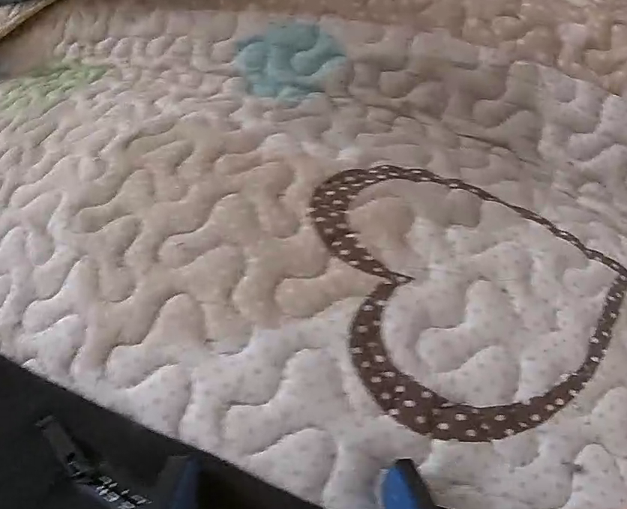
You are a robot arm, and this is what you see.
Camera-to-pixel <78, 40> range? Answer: 26.4 cm from the camera.
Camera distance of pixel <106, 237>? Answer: Maybe 16.7 cm.
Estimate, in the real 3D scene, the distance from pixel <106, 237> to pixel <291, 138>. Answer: Straight line: 8.6 cm.
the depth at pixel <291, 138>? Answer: Maybe 19.4 cm.
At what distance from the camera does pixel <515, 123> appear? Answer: Roughly 19.3 cm.
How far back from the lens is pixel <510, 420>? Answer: I'd say 12.1 cm.
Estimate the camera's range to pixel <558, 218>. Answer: It's 17.0 cm away.
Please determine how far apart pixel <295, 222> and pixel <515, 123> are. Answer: Just about 11.5 cm.
